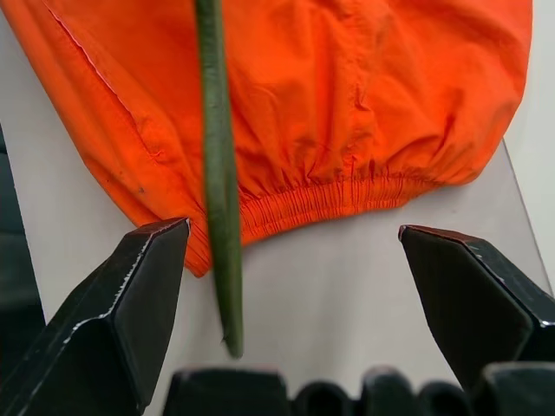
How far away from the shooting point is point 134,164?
0.175 m

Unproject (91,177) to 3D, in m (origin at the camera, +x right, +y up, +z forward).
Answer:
(-0.114, 0.018, 0.211)

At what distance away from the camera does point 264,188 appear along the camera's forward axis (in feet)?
0.715

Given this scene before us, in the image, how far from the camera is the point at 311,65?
0.215m

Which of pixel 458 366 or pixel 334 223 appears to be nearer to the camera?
pixel 458 366

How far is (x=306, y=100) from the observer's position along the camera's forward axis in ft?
0.685

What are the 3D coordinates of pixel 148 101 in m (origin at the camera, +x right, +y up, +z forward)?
(-0.071, 0.059, 0.192)

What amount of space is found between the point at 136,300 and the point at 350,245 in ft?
0.656

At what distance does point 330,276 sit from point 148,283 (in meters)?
0.185

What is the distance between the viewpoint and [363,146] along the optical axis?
22.5 cm

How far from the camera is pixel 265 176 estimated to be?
214 millimetres

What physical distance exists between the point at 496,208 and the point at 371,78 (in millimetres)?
155

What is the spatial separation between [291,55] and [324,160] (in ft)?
0.224

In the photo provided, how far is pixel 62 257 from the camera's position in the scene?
201mm

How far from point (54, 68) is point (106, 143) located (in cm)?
4.8

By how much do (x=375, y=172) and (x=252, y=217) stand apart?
0.088 metres

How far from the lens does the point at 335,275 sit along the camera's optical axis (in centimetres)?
24.0

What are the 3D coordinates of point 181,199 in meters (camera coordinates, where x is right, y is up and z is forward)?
(-0.050, 0.004, 0.183)

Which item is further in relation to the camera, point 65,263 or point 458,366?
point 65,263

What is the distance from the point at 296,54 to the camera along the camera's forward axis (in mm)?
215

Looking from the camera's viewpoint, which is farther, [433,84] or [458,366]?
[433,84]
